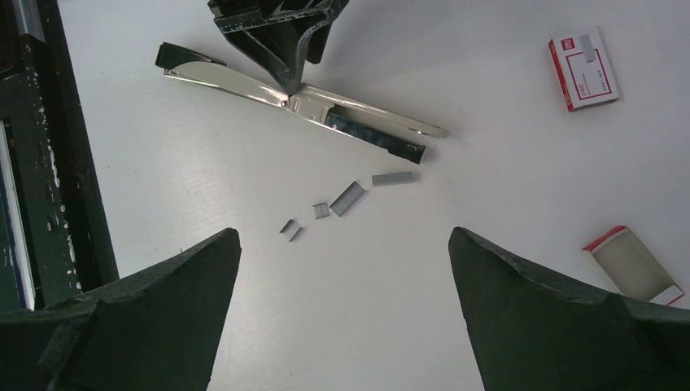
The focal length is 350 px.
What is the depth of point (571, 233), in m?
0.297
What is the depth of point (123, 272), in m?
0.338
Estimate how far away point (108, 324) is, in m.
0.066
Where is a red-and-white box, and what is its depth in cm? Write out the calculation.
Pixel: (578, 50)
Edges: (573, 35), (595, 105)
Apparent span = sqrt((595 - 573)**2 + (105 - 35)**2) = 73 px
Real span ~ 6.6 cm
Distance = focal length * real span / apparent span = 350 * 6.6 / 73 = 31.6 cm
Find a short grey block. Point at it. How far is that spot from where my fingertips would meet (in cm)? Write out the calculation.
Where the fingertips would meet: at (343, 236), depth ~ 14.9 cm
Short grey block: at (401, 178), depth ~ 31.8 cm
Ahead = object depth - fingertip depth = 31.8 - 14.9 = 16.9 cm
Right of the fingertips ~ 5.0 cm
Down from the fingertips ~ -3.2 cm
Straight-line distance = sqrt(ahead**2 + right**2 + down**2) = sqrt(16.9**2 + 5.0**2 + (-3.2)**2) = 17.9 cm
